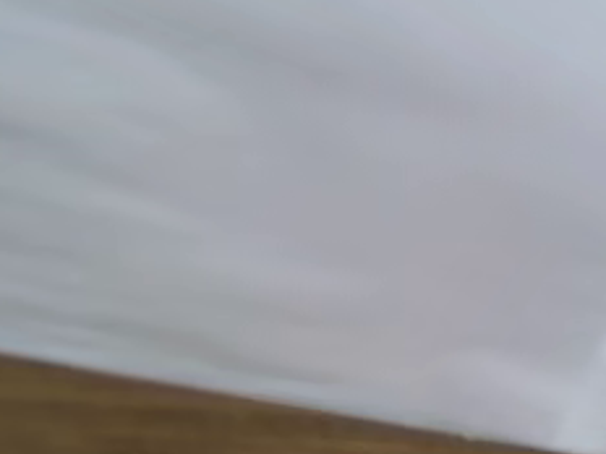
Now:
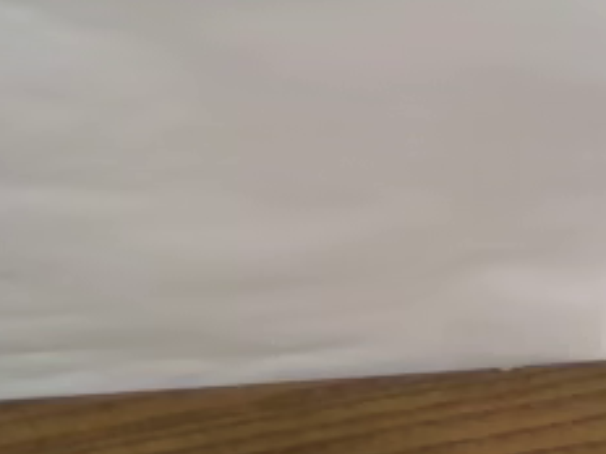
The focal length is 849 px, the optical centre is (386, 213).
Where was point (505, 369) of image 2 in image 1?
[469, 439]
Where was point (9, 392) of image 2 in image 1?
[40, 355]
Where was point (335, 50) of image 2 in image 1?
[397, 144]
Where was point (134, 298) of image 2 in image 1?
[171, 302]
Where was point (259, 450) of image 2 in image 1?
out of view
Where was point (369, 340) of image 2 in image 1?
[360, 386]
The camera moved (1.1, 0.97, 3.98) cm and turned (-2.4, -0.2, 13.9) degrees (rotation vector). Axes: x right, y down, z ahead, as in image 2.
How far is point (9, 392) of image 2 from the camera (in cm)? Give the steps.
Match in image 1: (40, 355)
Lens distortion: small
With the camera's turn undone = (40, 355) rotated by (2.4, 0.2, -13.9) degrees = (86, 396)
Parallax in x = 86 - 9 = 77 px
Pixels from centre = 86 - 386 = -300 px
Depth = (focal length · move right - pixels from centre · move ahead) / parallax = (849 · 1.1 - (-300) · 3.98) / 77 = (933.9 - (-1194)) / 77 = 2127.9 / 77 = 27.6 cm
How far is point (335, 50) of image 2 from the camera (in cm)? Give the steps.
Match in image 1: (397, 144)
Lens distortion: small
With the camera's turn undone = (397, 144) rotated by (2.4, 0.2, -13.9) degrees = (379, 107)
Parallax in y = 107 - 50 = 57 px
Pixels from centre = 107 - 213 = -106 px
Depth = (focal length · move down - pixels from centre · move ahead) / parallax = (849 · 0.97 - (-106) · 3.98) / 57 = (823.53 - (-421.88)) / 57 = 1245.41 / 57 = 21.8 cm
